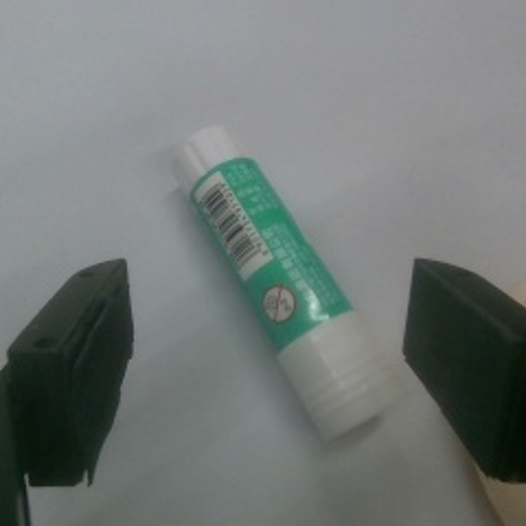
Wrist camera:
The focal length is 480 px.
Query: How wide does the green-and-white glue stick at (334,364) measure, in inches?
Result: 0.9 inches
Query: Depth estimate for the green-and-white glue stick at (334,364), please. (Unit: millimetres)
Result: 119 millimetres
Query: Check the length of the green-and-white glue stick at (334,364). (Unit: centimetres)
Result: 9.5 centimetres
